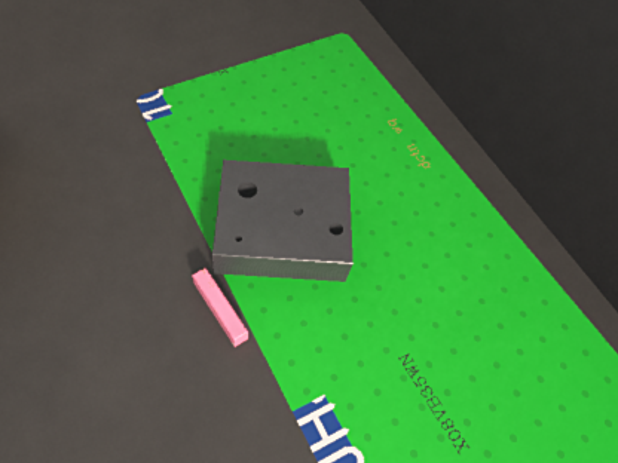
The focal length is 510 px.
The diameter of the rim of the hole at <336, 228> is 1 cm.
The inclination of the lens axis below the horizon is 59°.
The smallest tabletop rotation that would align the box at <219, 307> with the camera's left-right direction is 54°.
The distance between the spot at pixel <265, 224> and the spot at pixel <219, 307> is 6 cm.
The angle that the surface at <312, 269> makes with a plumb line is 0°.
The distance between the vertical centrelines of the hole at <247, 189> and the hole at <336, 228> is 7 cm.
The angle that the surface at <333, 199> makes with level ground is 0°.
